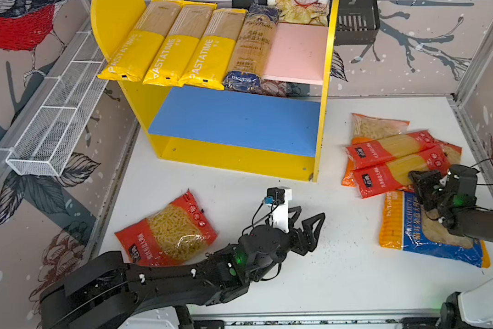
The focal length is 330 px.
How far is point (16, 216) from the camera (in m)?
0.70
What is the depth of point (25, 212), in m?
0.73
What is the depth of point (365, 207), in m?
0.94
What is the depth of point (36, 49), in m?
0.77
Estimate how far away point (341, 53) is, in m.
1.15
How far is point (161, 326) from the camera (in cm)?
58.8
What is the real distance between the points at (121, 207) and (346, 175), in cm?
67.0
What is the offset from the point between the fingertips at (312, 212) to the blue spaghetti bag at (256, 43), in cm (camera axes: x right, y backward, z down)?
-12.8, 3.2, -38.8
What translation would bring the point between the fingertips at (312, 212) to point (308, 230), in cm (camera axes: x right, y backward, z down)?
-1.5, 9.2, 1.5
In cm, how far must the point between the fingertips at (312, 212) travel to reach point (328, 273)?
18.8
